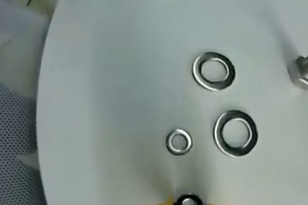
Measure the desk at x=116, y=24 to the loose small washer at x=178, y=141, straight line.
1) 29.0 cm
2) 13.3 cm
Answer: 2)
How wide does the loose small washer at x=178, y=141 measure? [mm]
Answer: 19 mm
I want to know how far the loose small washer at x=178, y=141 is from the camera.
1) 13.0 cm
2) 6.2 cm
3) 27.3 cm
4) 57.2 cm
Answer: 1)
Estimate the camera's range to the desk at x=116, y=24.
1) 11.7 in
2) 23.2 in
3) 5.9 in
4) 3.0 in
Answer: 3)
